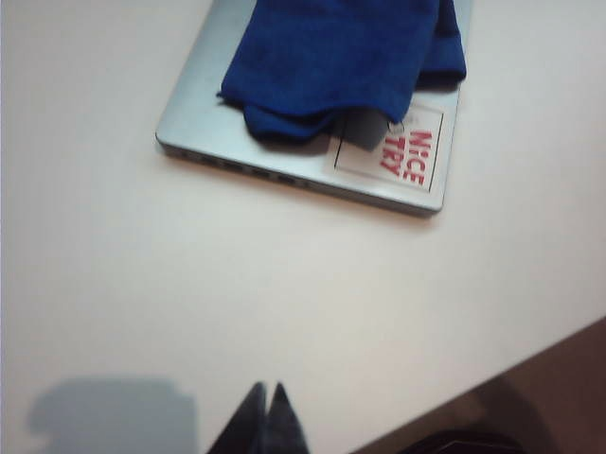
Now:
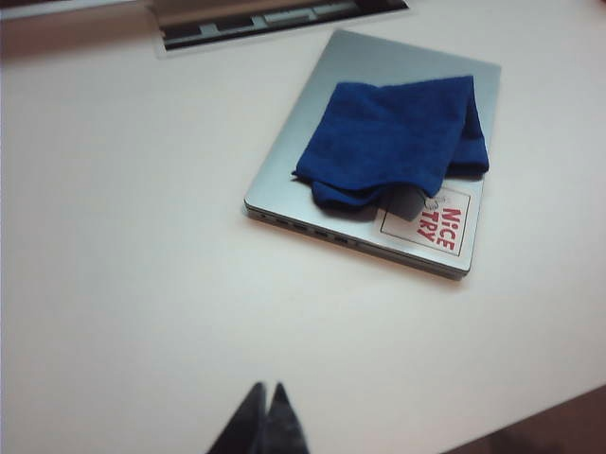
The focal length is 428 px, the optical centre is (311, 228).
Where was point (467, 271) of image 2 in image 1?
[439, 210]
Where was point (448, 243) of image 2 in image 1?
[416, 176]
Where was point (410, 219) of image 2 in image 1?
[371, 150]
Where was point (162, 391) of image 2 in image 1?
[74, 390]
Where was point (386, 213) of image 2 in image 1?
[341, 142]
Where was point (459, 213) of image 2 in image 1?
[430, 137]
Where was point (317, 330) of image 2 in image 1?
[263, 297]
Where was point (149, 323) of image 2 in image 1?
[48, 307]
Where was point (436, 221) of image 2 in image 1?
[402, 149]
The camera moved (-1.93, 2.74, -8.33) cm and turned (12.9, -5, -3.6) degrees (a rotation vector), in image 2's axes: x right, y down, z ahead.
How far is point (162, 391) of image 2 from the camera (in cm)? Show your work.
Same point in image 1: (74, 390)
Lens distortion: small
Corrected for the turn = (74, 390) rotated by (-12.9, 5, 3.6) degrees = (84, 485)
Shift in y = 485 − 391 = 94 px
Pixels from centre = 485 − 228 = 257 px
Depth = (focal length × move down − pixels from centre × move ahead) / shift = (428 × 2.74 − 257 × (-8.33)) / 94 = (1172.72 − (-2140.81)) / 94 = 3313.53 / 94 = 35.3 cm
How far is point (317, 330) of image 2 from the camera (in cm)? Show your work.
Same point in image 1: (263, 297)
Lens distortion: small
Corrected for the turn = (263, 297) rotated by (-12.9, 5, 3.6) degrees = (291, 398)
Shift in y = 398 − 330 = 68 px
Pixels from centre = 398 − 228 = 170 px
Depth = (focal length × move down − pixels from centre × move ahead) / shift = (428 × 2.74 − 170 × (-8.33)) / 68 = (1172.72 − (-1416.1)) / 68 = 2588.82 / 68 = 38.1 cm
